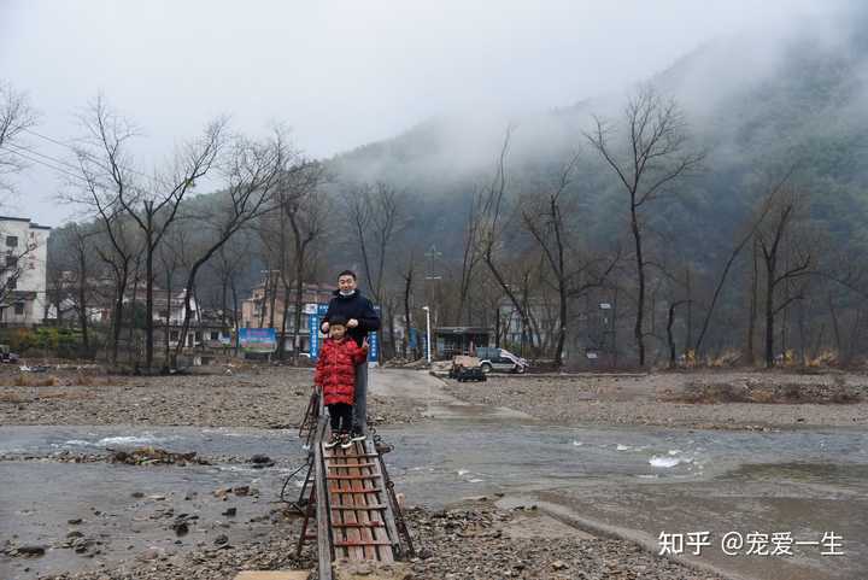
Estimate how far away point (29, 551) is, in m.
8.680
